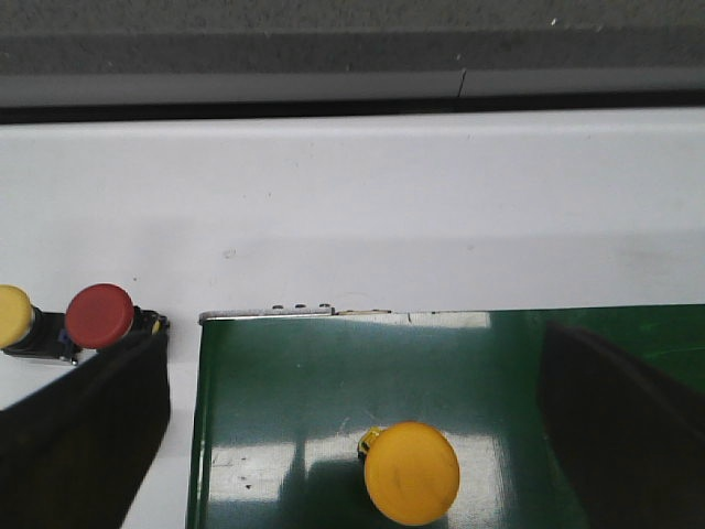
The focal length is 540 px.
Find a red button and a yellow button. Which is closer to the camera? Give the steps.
Red button: at (101, 311), depth ≈ 30.8 cm
Yellow button: at (412, 468), depth ≈ 19.3 cm
Compare the depths: 19.3 < 30.8
Closer to the camera: yellow button
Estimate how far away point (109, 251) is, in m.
0.401
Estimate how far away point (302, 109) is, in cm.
44.7
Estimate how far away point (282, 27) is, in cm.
35.8
